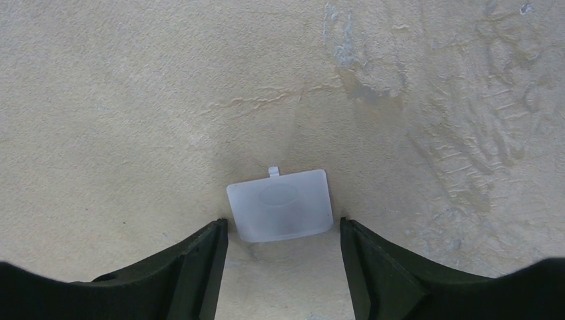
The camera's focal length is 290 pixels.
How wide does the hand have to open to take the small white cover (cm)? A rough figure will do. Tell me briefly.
It measures about 5cm.

